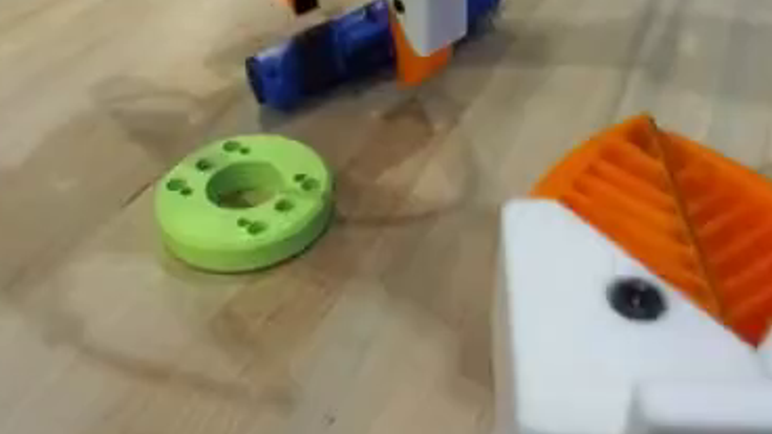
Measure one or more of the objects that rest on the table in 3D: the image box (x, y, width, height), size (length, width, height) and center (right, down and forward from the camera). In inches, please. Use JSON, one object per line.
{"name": "green round disc", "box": [155, 134, 179, 139], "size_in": [3.3, 3.2, 0.8], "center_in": [-2.8, -0.2, 16.0]}

